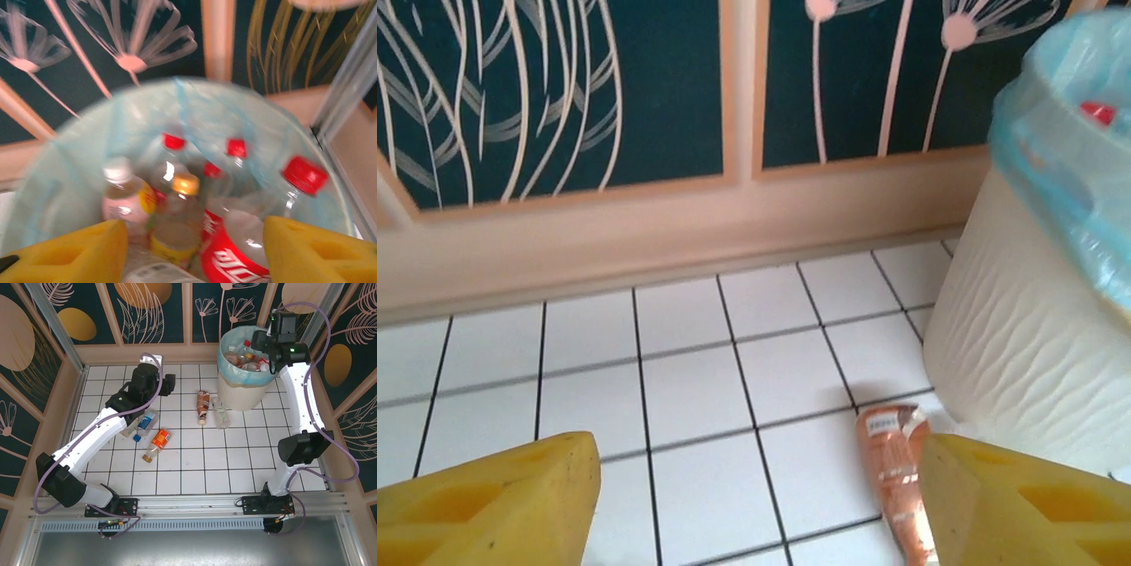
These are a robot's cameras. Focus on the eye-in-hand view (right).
Which side of the fingers is the brown bottle at column 895, row 471 on, and how far over, in cm? Count right as positive.
11.0
on the wrist cam picture how far up or down is the brown bottle at column 895, row 471 from where the fingers aim
Give it in cm. Positive means up.
-21.8
In the approach direction, what's the distance between the fingertips and the brown bottle at column 895, row 471, in cm?
19.0
